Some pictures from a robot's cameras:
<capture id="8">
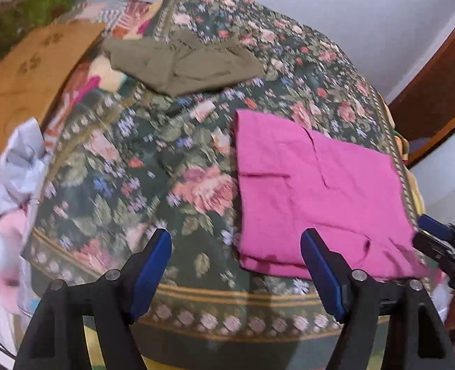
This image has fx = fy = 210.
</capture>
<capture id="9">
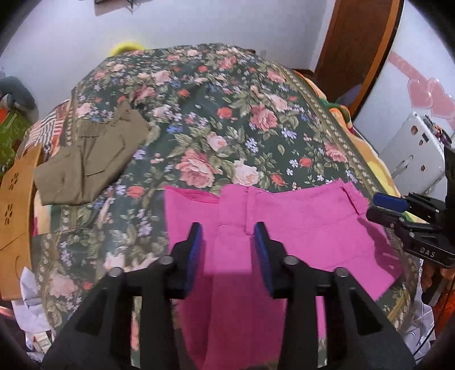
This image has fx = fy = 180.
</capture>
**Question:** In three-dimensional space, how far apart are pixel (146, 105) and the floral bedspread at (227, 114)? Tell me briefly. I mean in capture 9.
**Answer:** My estimate is 20.5 centimetres.

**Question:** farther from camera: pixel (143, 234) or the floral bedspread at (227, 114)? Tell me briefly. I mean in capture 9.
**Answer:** the floral bedspread at (227, 114)

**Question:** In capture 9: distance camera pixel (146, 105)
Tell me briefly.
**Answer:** Close to 34.4 centimetres.

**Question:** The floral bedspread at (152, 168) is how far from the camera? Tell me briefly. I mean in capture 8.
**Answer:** 28.1 centimetres, roughly.

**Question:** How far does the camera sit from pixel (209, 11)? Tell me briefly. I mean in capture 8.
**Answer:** Looks like 48.0 centimetres.

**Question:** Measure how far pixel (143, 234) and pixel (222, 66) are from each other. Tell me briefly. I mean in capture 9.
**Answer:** I'd say 48.8 centimetres.

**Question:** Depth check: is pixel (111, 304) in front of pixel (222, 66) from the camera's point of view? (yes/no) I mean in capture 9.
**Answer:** yes

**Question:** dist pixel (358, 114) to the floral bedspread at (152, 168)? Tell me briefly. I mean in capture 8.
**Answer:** I get 46.1 centimetres.

